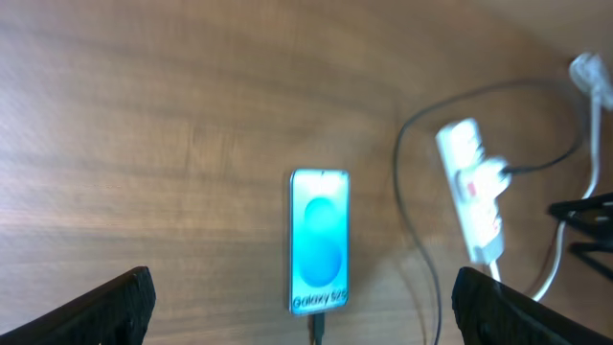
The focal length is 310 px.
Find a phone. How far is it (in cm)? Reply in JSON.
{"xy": [318, 186], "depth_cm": 33.2}
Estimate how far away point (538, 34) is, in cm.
58.2
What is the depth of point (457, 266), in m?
0.444
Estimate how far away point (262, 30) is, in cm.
32.0
